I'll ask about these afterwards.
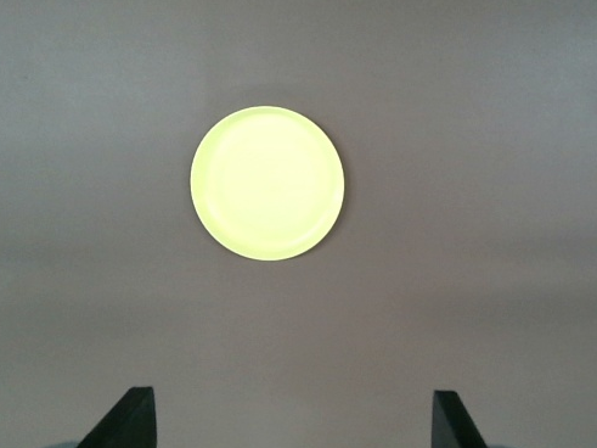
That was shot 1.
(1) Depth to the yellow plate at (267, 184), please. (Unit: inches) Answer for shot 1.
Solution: 23.0
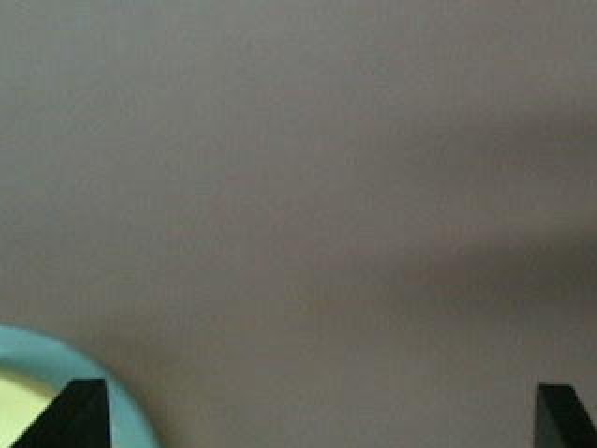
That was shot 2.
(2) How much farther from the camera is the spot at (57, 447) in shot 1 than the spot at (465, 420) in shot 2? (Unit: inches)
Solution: 11.8
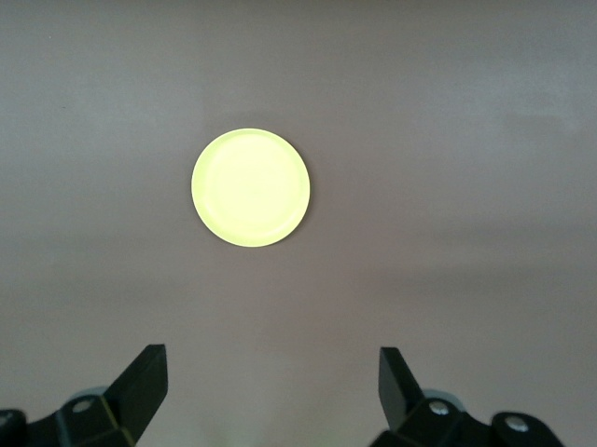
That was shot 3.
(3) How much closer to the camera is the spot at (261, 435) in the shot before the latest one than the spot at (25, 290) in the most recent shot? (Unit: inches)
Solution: 8.7
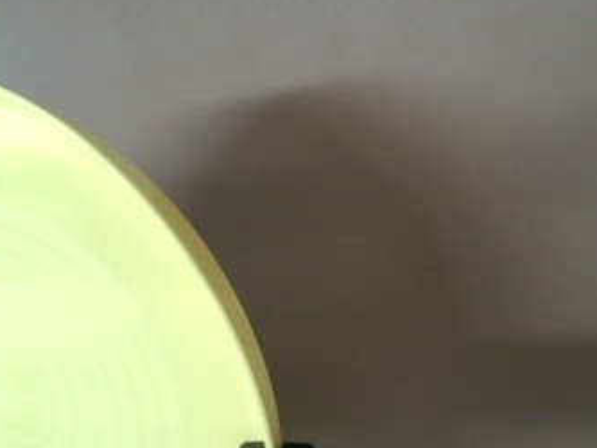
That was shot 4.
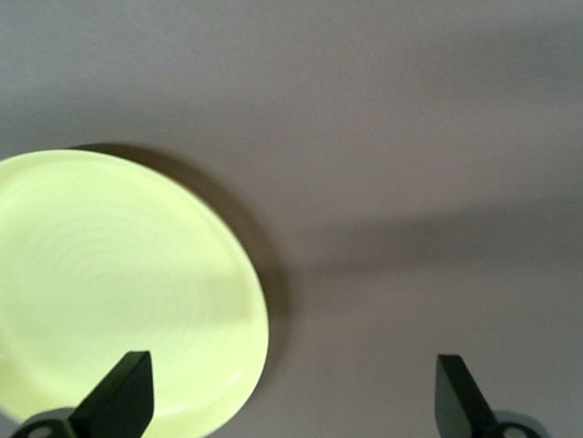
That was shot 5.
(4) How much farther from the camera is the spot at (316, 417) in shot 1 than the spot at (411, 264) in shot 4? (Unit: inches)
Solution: 14.9
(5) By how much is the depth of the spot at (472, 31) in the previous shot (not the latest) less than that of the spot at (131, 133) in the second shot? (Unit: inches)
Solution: 5.7
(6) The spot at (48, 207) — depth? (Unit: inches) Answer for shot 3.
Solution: 23.5
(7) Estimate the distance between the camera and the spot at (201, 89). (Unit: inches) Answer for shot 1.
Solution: 22.7
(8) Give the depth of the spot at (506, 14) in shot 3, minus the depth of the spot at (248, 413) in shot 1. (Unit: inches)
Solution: -4.8
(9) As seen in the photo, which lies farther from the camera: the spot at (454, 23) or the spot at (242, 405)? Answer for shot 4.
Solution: spot at (454, 23)
